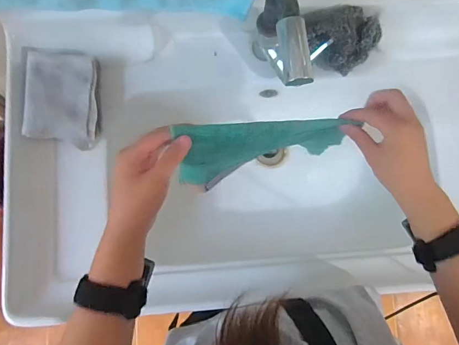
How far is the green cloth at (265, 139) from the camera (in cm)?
46.6
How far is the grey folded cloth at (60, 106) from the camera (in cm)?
57.3
